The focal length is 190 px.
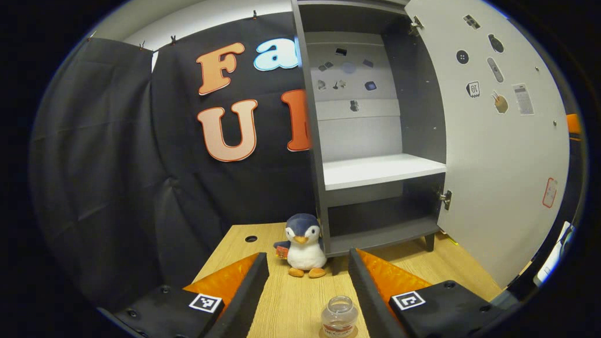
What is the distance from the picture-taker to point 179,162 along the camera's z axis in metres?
0.86

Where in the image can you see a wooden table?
[283,313]

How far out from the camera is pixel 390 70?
1.929ft

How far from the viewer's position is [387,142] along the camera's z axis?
2.141ft

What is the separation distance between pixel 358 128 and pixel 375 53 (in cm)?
38.4

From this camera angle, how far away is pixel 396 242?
0.42 m

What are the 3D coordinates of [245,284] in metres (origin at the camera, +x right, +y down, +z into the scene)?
(-0.036, 0.083, 0.094)

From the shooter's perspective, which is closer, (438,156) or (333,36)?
(438,156)

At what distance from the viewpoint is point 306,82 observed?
13.25 inches

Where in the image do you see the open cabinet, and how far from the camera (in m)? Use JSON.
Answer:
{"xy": [376, 133], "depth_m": 0.648}

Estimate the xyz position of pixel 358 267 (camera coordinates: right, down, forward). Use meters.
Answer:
(0.042, 0.081, 0.113)

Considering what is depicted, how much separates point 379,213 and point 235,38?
3.908 feet

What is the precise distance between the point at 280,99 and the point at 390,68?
1.675ft

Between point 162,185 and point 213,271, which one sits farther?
point 162,185

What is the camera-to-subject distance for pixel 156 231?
0.69m

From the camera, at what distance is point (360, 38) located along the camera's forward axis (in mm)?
561

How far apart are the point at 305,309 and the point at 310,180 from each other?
62.1 cm

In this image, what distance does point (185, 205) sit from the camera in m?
0.88

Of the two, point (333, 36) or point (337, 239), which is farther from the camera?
point (333, 36)
